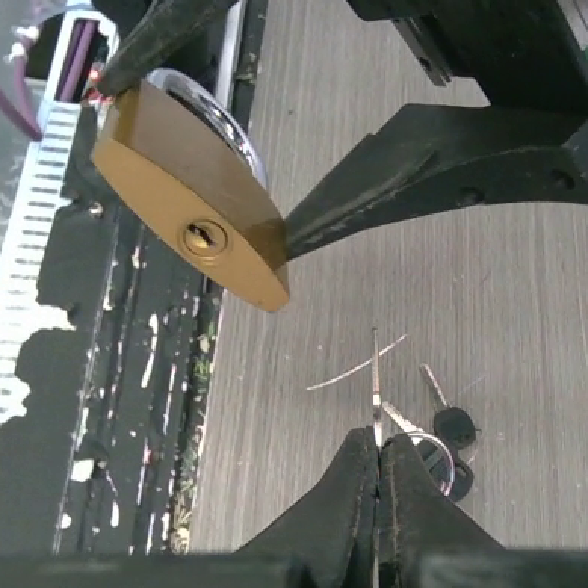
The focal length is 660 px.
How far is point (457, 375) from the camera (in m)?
0.454
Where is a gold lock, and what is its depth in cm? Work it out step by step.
Location: (173, 170)
Edge pixels: (109, 114), (286, 274)
Size in pixels = √((286 - 109)² + (274 - 114)²) = 239 px
Actual size ≈ 6.4 cm
Distance = focal length × actual size / size in pixels = 660 × 6.4 / 239 = 17.7 cm
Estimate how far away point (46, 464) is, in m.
0.383
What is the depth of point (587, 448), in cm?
45.5
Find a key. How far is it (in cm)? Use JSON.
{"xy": [452, 423], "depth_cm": 43.5}
